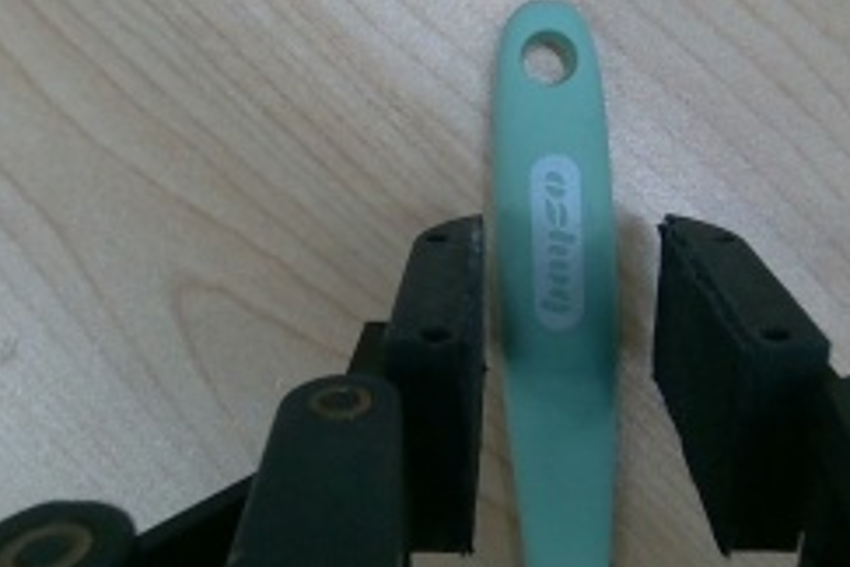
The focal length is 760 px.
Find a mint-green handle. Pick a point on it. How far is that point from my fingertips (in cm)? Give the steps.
Where the fingertips would meet: at (568, 288), depth ≈ 11.2 cm
Mint-green handle: at (554, 183), depth ≈ 10.7 cm
Ahead = object depth - fingertip depth = 10.7 - 11.2 = -0.5 cm
Right of the fingertips ≈ -0.2 cm
Down from the fingertips ≈ -1.5 cm
Straight-line distance = √(ahead² + right² + down²) = √((-0.5)² + (-0.2)² + (-1.5)²) = 1.6 cm
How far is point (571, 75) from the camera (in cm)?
10.8
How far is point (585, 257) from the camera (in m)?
0.100
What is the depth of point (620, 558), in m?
0.118
